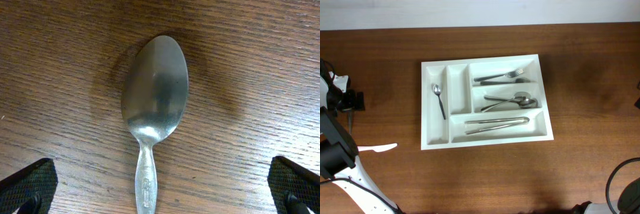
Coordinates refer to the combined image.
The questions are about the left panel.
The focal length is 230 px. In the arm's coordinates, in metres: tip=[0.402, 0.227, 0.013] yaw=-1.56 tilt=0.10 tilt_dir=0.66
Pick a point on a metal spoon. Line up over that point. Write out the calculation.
Metal spoon: pixel (155, 92)
Spot straight below the gripper: (164, 139)
Gap right in the picture ≈ -0.004 m
Gap up in the picture ≈ 0.031 m
Picture right, in the arm's axes = (cos(yaw), sin(yaw)) = (cos(-1.56), sin(-1.56)) = (0.011, -1.000)
Picture up, in the arm's axes = (-sin(yaw), cos(yaw)) = (1.000, 0.011)
Move = gap right · picture right + gap up · picture up = -0.004 · (0.011, -1.000) + 0.031 · (1.000, 0.011) = (0.031, 0.004) m
Goal = tip + move = (0.402, 0.227) + (0.031, 0.004) = (0.433, 0.231) m
Distance to move = √(0.031² + 0.004²) = 0.031 m
Already lined up (within 0.02 m)? 0.031 ≥ 0.02, so no
